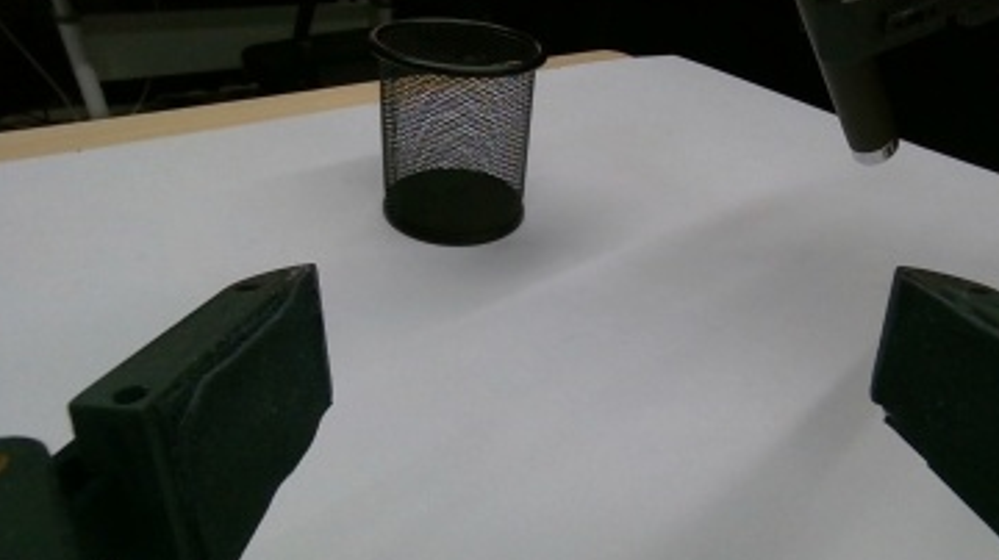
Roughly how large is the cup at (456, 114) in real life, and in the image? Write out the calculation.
Actual size ≈ 12.5 cm
Endpoints: (456, 20), (456, 242)
Apparent size = 242 - 20 = 222 px
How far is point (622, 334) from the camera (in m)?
0.292
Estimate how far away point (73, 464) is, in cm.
5.8
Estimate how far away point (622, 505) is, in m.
0.216
